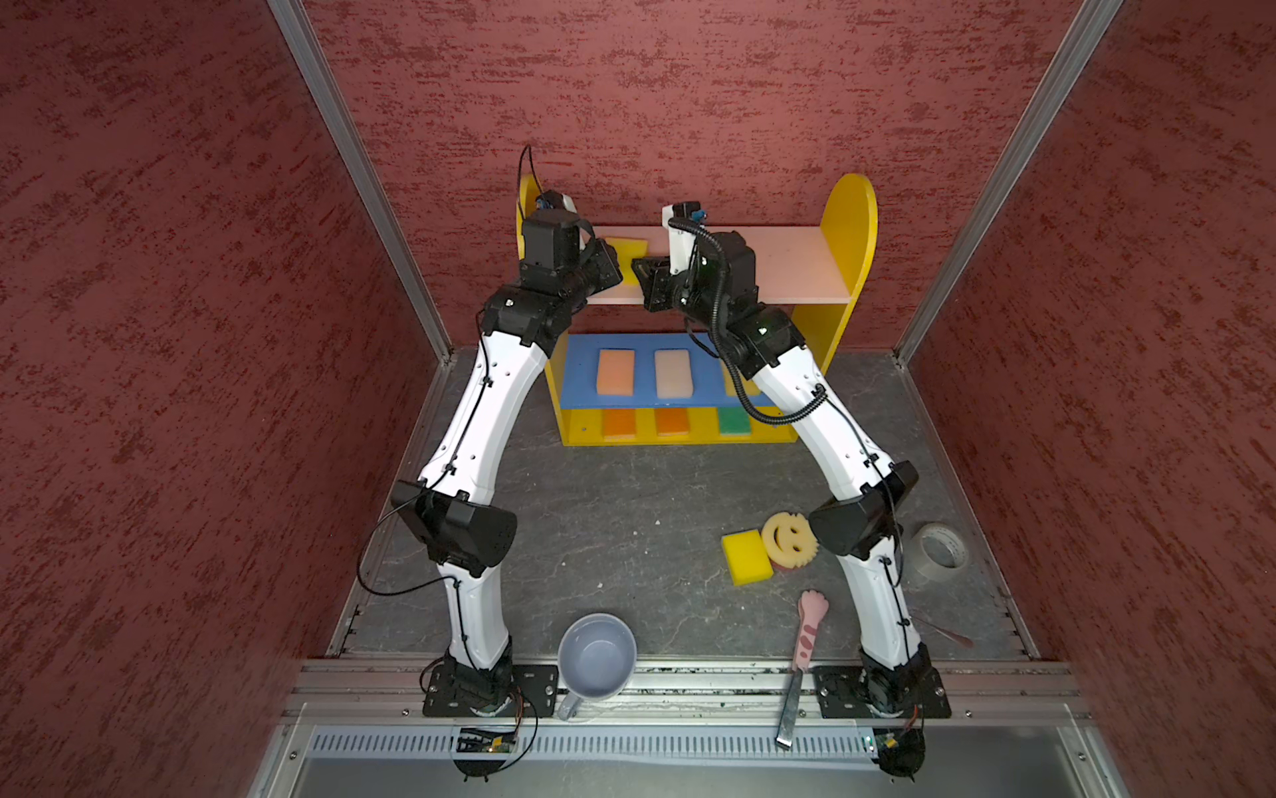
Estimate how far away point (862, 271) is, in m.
0.714
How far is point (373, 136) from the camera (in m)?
0.875
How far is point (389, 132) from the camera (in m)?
0.869
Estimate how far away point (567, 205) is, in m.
0.667
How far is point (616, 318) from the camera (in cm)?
120.2
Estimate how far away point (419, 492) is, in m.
0.477
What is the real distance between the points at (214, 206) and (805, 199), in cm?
94.0
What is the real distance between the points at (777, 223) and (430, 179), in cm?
69.1
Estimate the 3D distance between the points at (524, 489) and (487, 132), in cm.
67.3
